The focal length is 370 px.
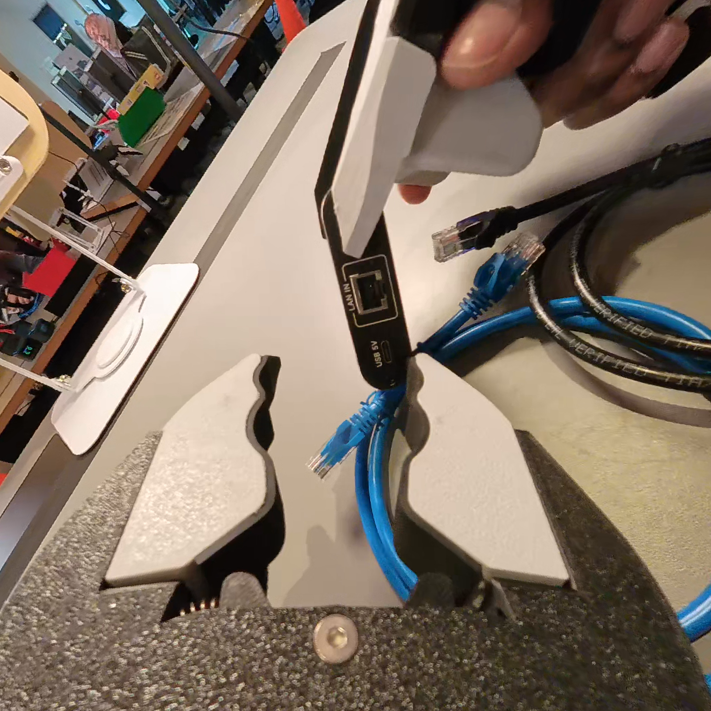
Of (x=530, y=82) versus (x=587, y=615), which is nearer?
(x=587, y=615)

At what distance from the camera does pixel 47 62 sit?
16.410 feet

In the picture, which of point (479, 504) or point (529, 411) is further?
point (529, 411)

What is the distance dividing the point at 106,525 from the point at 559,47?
162 millimetres

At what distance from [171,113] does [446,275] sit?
2.025 metres

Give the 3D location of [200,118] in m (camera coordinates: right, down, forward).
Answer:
(-0.715, -1.069, 1.768)

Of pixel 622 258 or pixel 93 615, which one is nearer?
pixel 93 615

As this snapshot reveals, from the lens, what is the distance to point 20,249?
69.10 inches

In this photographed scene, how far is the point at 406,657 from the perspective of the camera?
45 mm

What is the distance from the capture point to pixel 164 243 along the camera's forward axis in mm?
511

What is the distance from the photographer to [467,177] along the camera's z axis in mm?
240

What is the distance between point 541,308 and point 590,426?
47 millimetres

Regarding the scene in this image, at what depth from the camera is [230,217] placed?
1.393 feet

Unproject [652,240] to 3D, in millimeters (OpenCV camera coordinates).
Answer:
(119, -44, 159)

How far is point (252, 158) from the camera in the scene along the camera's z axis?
473 millimetres

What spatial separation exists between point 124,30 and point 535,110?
166.32 inches

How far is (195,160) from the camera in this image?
1647mm

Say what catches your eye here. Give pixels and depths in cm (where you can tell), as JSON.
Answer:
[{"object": "switch", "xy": [371, 299], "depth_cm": 14.0}, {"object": "black cord", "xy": [668, 344]}]
